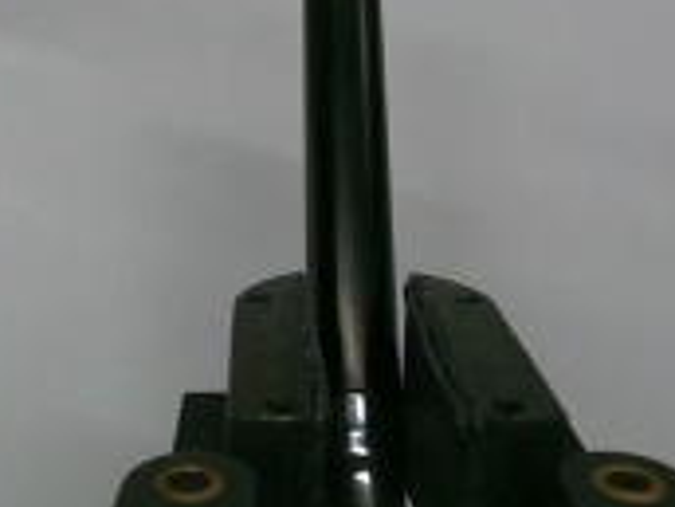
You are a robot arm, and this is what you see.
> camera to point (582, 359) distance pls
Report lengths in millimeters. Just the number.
163
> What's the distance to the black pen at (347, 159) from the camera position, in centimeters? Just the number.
9.6
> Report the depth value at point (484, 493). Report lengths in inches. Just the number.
2.8
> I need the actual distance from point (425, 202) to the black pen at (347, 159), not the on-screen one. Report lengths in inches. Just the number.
3.1
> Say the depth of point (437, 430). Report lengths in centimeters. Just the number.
8.0
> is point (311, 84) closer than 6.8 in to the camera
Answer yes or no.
yes
